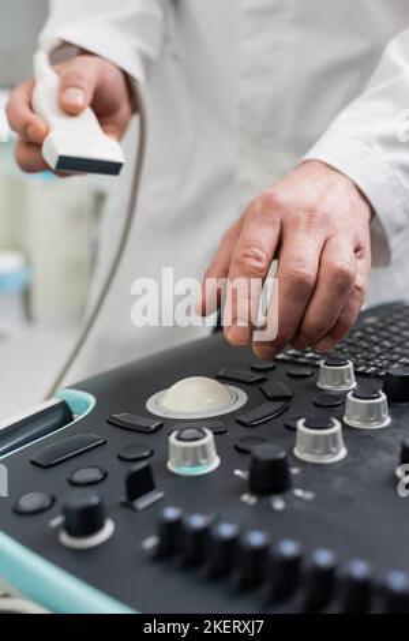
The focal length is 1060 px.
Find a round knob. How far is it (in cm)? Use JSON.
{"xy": [197, 396], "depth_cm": 60.3}
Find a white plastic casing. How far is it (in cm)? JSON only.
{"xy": [71, 127], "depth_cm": 70.2}
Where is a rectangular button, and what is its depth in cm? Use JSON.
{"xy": [66, 449], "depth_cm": 54.9}
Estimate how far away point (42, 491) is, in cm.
51.6
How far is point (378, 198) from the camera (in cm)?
67.1
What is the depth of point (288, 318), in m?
0.591
